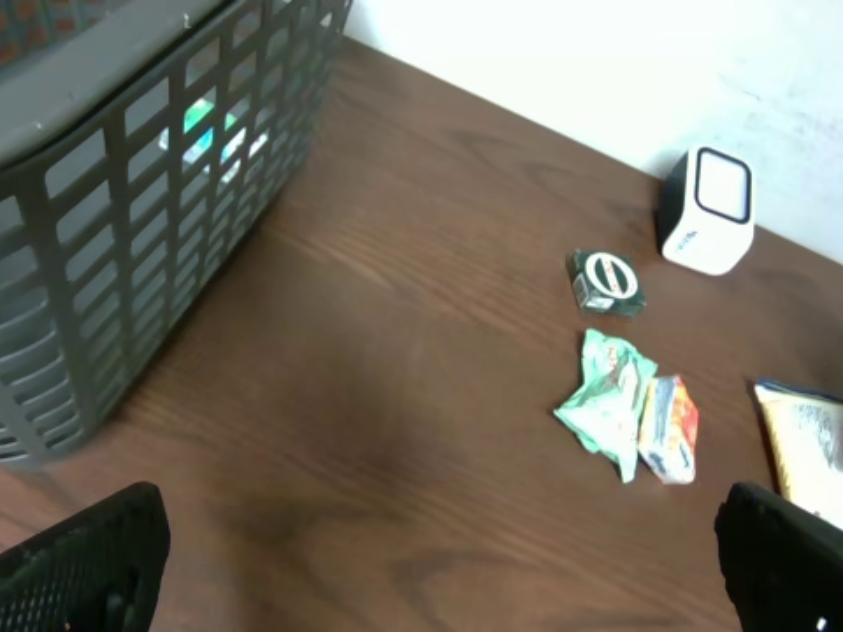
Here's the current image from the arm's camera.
the grey basket @ (76, 186) from gripper fingertips: 16.0 cm
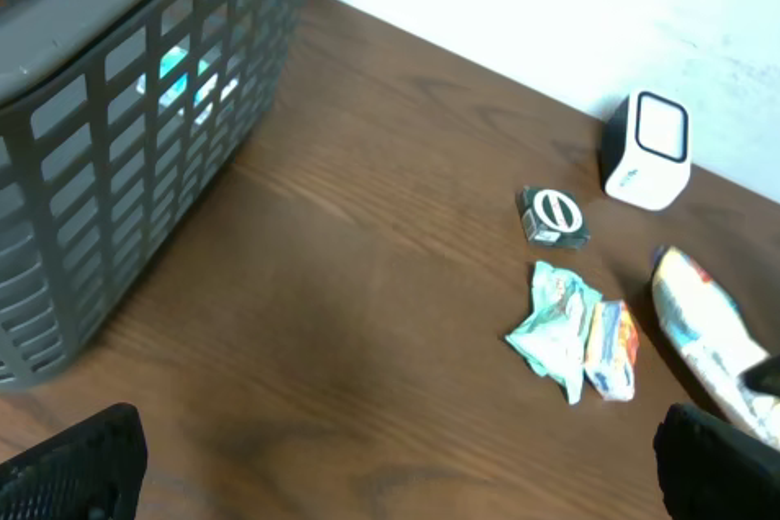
the grey basket @ (53, 144) from gripper fingertips: 15.9 cm
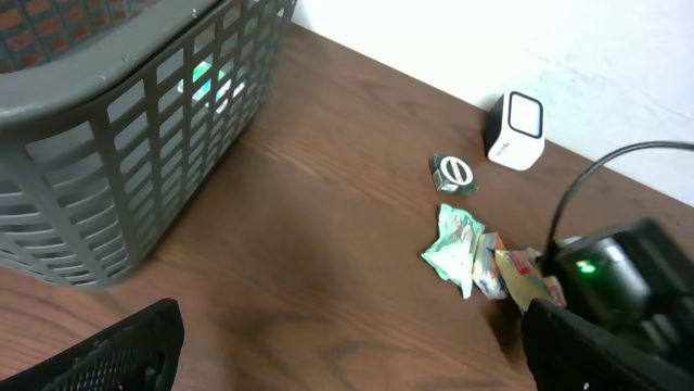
the grey basket @ (126, 115) from gripper fingertips: 16.0 cm
